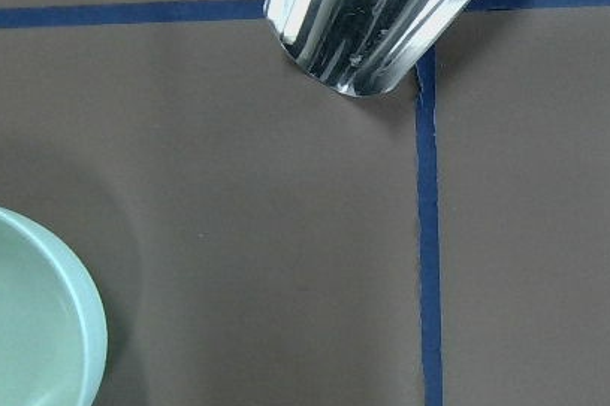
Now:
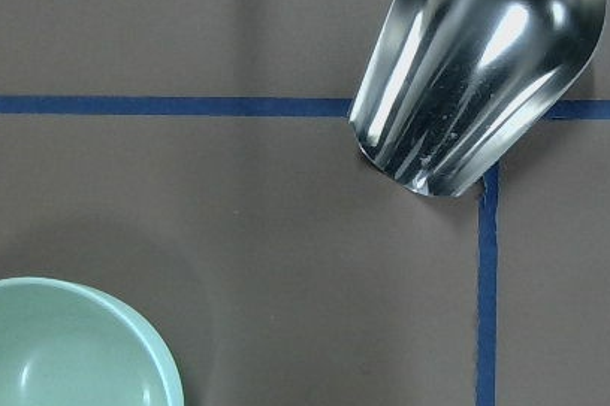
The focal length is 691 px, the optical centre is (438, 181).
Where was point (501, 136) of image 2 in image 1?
[431, 26]
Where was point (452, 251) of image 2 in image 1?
[388, 156]
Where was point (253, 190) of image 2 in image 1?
[173, 101]
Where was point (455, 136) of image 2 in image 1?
[383, 31]
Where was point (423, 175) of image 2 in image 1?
[351, 74]
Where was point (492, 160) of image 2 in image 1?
[421, 52]
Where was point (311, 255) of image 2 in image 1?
[239, 168]
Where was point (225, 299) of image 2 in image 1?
[150, 219]
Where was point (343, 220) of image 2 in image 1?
[271, 128]
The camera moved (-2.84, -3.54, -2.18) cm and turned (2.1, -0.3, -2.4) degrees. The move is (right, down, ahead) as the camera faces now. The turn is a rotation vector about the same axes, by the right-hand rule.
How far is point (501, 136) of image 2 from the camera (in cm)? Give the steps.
Match in image 1: (431, 26)
Lens distortion: small
With the camera's turn undone = (431, 26) rotated by (-2.1, 0.3, 2.4) degrees = (441, 52)
Shift in y = 52 - 136 = -84 px
Pixels from centre = 52 - 181 = -129 px
Depth = (focal length · move down - pixels from centre · move ahead) / shift = (691 · (-3.54) - (-129) · (-2.18)) / (-84) = (-2446.14 - 281.22) / (-84) = -2727.36 / (-84) = 32.5 cm
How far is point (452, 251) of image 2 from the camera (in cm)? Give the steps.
Match in image 1: (388, 156)
Lens distortion: small
With the camera's turn undone = (388, 156) rotated by (-2.1, 0.3, 2.4) degrees = (392, 179)
Shift in y = 179 - 251 = -72 px
Pixels from centre = 179 - 181 = -2 px
Depth = (focal length · move down - pixels from centre · move ahead) / shift = (691 · (-3.54) - (-2) · (-2.18)) / (-72) = (-2446.14 - 4.36) / (-72) = -2450.5 / (-72) = 34.0 cm
